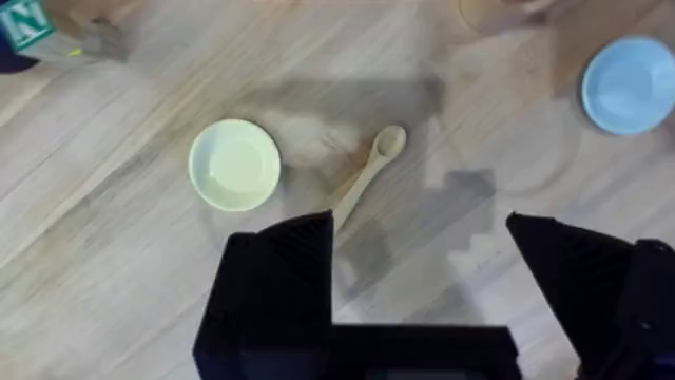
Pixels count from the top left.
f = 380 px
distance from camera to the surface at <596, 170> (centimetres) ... 34.0
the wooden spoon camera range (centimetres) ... 33.8
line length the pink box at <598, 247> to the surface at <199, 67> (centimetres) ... Pink box not found.
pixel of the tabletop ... <127, 285>
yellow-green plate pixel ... <234, 164>
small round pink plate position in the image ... Not in this picture.
